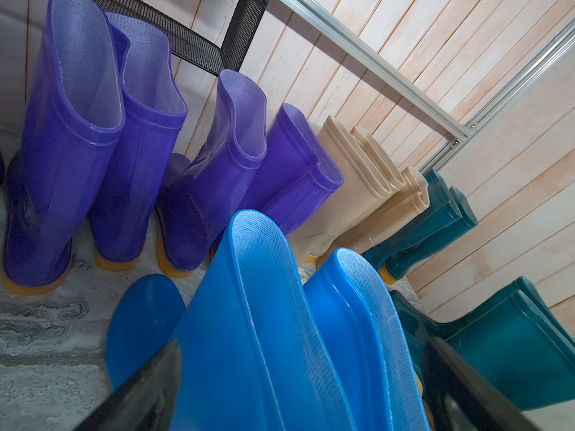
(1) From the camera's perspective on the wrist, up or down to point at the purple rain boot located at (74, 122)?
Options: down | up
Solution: up
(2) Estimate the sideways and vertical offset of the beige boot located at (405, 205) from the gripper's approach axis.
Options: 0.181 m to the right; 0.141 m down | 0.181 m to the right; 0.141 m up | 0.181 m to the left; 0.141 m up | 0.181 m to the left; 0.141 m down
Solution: 0.181 m to the right; 0.141 m down
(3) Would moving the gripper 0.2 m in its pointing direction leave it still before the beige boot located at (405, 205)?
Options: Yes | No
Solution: Yes
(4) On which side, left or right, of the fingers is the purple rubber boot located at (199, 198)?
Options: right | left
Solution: left
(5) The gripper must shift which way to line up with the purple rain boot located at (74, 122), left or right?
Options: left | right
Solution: left
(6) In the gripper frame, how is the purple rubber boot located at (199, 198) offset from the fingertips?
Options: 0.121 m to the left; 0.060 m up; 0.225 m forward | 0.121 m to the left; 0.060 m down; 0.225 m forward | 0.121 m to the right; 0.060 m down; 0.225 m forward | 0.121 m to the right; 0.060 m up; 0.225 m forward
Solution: 0.121 m to the left; 0.060 m down; 0.225 m forward
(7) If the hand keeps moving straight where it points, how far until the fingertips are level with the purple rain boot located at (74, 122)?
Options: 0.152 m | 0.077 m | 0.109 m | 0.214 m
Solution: 0.109 m
